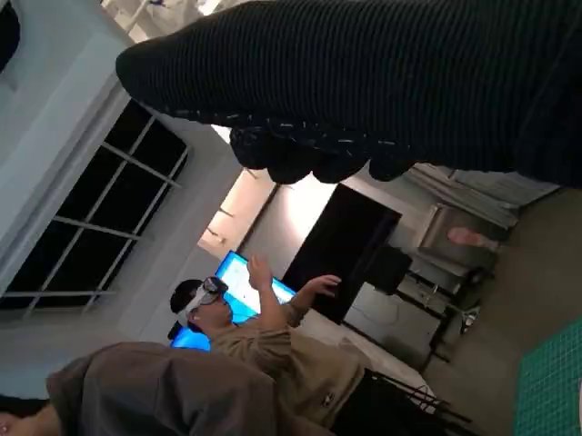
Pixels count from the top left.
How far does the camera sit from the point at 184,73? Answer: roughly 8.1 centimetres
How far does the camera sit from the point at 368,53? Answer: roughly 6.4 centimetres
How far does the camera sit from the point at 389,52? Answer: roughly 6.3 centimetres
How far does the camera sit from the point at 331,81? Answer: roughly 6.8 centimetres
